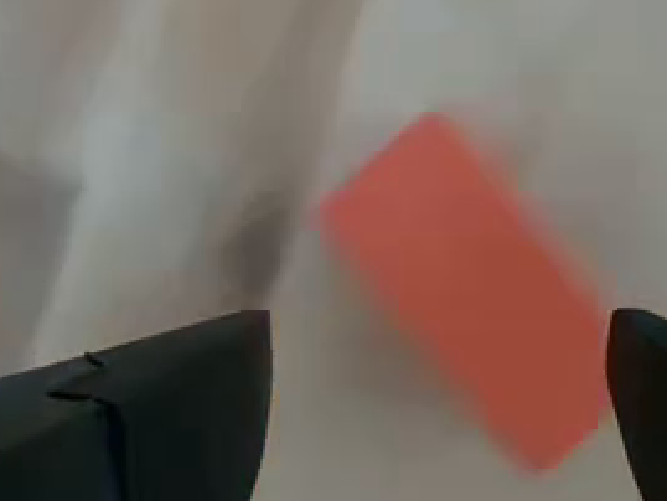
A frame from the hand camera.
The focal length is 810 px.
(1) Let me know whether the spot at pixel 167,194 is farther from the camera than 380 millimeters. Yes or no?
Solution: No
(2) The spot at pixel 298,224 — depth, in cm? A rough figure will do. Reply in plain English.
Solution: The depth of the spot at pixel 298,224 is 17 centimeters.
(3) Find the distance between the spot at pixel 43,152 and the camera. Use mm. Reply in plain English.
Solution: The spot at pixel 43,152 sits 166 millimeters from the camera.
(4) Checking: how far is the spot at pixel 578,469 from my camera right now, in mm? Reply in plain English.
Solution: Measured from the camera, the spot at pixel 578,469 is 168 millimeters away.
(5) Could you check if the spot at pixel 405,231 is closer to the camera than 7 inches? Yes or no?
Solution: Yes
